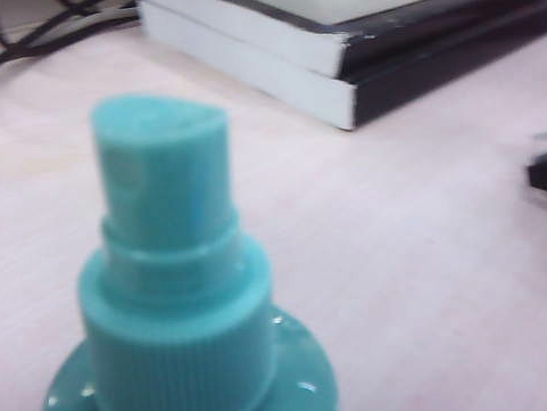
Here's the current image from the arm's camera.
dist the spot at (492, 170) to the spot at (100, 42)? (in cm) Roughly 30.3 centimetres
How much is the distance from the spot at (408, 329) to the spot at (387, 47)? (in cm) Roughly 19.4 centimetres
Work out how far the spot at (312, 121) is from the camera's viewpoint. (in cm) Roughly 31.6 centimetres
